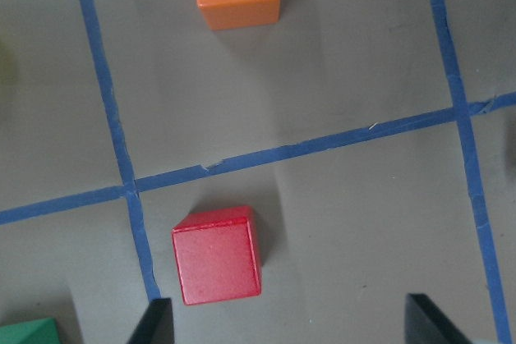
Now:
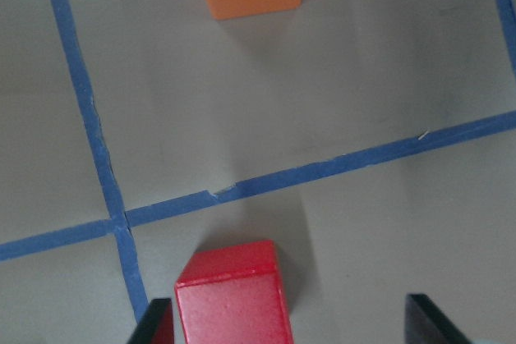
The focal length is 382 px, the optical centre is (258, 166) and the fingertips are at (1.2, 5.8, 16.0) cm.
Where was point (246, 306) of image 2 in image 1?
[224, 248]
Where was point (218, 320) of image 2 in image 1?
[203, 257]
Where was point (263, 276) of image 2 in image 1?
[238, 225]
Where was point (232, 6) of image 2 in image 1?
[224, 21]
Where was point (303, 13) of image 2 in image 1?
[280, 27]
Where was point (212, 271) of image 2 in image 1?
[200, 221]
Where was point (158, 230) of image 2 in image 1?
[160, 195]
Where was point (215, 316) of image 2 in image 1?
[201, 254]
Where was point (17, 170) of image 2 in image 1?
[51, 145]
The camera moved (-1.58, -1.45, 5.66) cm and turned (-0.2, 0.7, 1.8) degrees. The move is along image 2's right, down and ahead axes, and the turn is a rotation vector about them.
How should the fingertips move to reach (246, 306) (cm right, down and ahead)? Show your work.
Match in image 1: (224, 248)
Lens distortion: small
Corrected for the turn = (224, 248) rotated by (0.2, -0.7, -1.8) degrees = (222, 248)
Disparity in y = 248 - 306 = -58 px
Pixels from centre = 248 - 166 = 82 px
Depth = (focal length * move down - pixels from centre * move ahead) / disparity = (382 * (-1.45) - 82 * 5.66) / (-58) = (-553.9 - 464.12) / (-58) = -1018.02 / (-58) = 17.6 cm
Right of the camera = (x - centre x) * depth / focal length = (246 - 258) * 17.6 / 382 = -0.6 cm
Down from the camera = (y - centre y) * depth / focal length = (306 - 166) * 17.6 / 382 = 6.5 cm
From the fingertips = (right, down, depth) - fingertips = (-0.6, 6.5, 17.6) - (1.2, 5.8, 16.0) = (-1.8, 0.7, 1.6) cm
Between the fingers? maybe
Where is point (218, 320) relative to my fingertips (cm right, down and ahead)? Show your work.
Match in image 1: (203, 257)
Lens distortion: small
Corrected for the turn = (203, 257) rotated by (0.2, -0.7, -1.8) degrees = (201, 258)
Disparity in y = 258 - 320 = -62 px
Pixels from centre = 258 - 166 = 92 px
Depth = (focal length * move down - pixels from centre * move ahead) / disparity = (382 * (-1.45) - 92 * 5.66) / (-62) = (-553.9 - 520.72) / (-62) = -1074.62 / (-62) = 17.3 cm
Right of the camera = (x - centre x) * depth / focal length = (218 - 258) * 17.3 / 382 = -1.8 cm
Down from the camera = (y - centre y) * depth / focal length = (320 - 166) * 17.3 / 382 = 7.0 cm
From the fingertips = (right, down, depth) - fingertips = (-1.8, 7.0, 17.3) - (1.2, 5.8, 16.0) = (-3.0, 1.2, 1.3) cm
Between the fingers? maybe
